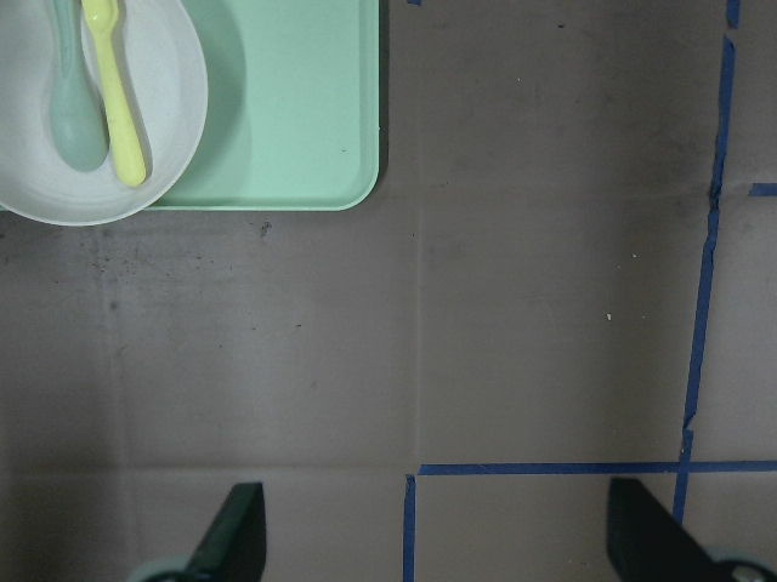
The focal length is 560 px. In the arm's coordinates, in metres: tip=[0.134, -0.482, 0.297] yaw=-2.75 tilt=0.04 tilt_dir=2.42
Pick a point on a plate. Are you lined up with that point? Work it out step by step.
Plate: pixel (158, 43)
Where the gripper would land: (403, 314)
Error right in the image ≈ -0.175 m
Error up in the image ≈ 0.208 m
Image right, in the arm's axes = (cos(yaw), sin(yaw)) = (cos(-2.75), sin(-2.75)) = (-0.924, -0.382)
Image up, in the arm's axes = (-sin(yaw), cos(yaw)) = (0.382, -0.924)
Move = error right × image right + error up × image up = -0.175 × (-0.924, -0.382) + 0.208 × (0.382, -0.924) = (0.241, -0.125) m
Goal = tip + move = (0.134, -0.482) + (0.241, -0.125) = (0.375, -0.607) m
Distance to move = √(0.241² + (-0.125)²) = 0.271 m
Lined up (within 0.02 m)? 0.271 ≥ 0.02, so no
